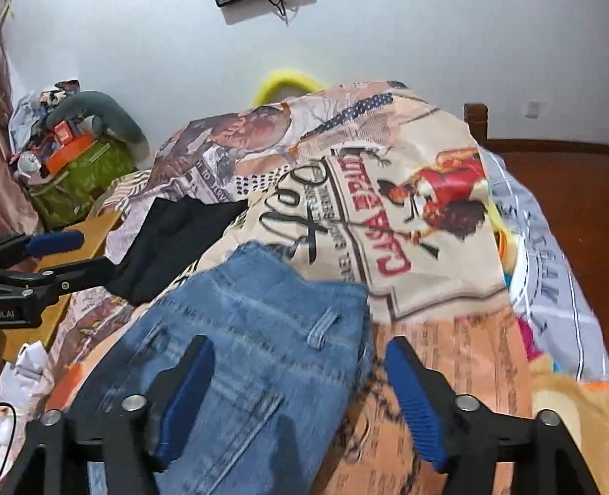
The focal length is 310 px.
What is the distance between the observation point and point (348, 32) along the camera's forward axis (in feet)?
3.621

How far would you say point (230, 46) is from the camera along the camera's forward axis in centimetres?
118.3

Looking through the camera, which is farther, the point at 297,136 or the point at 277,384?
the point at 297,136

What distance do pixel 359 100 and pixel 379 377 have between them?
0.511 meters

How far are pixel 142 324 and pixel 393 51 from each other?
1431mm

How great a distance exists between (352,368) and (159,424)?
0.164 meters

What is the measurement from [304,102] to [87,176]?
49.64 inches

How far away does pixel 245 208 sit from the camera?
0.565 meters

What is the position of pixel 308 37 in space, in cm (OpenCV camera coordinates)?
(2.2, -94.7, 114.0)

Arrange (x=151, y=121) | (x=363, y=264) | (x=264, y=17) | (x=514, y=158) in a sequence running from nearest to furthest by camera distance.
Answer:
(x=363, y=264) → (x=264, y=17) → (x=514, y=158) → (x=151, y=121)

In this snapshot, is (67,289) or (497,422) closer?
(497,422)

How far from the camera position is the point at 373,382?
0.786 ft

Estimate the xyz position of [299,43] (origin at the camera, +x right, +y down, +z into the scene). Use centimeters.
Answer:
(-1.8, -92.6, 116.6)

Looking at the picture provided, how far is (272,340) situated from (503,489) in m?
0.220

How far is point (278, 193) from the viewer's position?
1.360 ft

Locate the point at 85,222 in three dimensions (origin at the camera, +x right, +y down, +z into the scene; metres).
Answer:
(-0.712, -0.094, 0.810)

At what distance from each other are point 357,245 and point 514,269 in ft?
0.660

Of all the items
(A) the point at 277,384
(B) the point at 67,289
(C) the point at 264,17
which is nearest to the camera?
(B) the point at 67,289

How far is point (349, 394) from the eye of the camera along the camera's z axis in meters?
0.194

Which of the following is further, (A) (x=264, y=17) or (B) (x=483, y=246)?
(A) (x=264, y=17)

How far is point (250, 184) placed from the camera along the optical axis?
2.038ft

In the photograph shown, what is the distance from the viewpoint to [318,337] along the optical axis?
22.5 centimetres

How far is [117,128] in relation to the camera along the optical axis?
1368mm
